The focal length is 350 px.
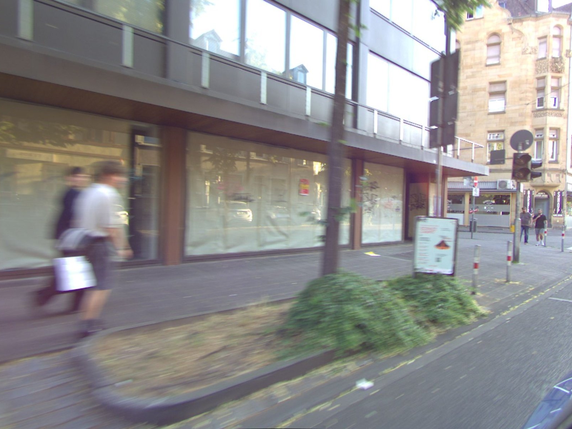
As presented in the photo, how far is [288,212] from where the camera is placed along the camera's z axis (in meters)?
9.34

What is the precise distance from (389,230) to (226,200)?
22.0 ft

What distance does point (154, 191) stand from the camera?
23.7ft

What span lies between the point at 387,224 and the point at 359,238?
173 cm

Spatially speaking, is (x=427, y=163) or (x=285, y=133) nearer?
(x=285, y=133)

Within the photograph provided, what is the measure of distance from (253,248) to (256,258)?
0.33 m

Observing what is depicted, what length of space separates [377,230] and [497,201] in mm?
26150

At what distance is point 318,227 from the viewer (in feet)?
33.2

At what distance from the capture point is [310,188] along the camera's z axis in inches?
383

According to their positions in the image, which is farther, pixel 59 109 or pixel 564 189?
pixel 564 189

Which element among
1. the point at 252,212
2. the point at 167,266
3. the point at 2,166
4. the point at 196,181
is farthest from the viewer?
the point at 252,212

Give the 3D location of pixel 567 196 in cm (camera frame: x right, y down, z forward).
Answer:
(2221, -138, 2843)

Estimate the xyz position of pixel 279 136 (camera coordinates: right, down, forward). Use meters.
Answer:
(-0.17, -1.77, 8.32)

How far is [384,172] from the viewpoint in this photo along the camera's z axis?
39.8ft

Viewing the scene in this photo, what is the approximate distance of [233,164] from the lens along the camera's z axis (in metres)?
8.21

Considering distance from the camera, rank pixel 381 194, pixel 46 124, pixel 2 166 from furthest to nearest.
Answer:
pixel 381 194 → pixel 46 124 → pixel 2 166

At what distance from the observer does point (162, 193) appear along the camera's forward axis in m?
7.07

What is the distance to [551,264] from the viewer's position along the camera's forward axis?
9926 millimetres

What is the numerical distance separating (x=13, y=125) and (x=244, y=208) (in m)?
4.60

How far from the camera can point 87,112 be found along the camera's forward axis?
6.17 meters

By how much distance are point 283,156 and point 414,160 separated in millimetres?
4869

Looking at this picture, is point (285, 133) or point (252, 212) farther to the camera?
point (252, 212)

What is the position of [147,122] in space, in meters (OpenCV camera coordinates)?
(-2.73, -1.75, 6.89)
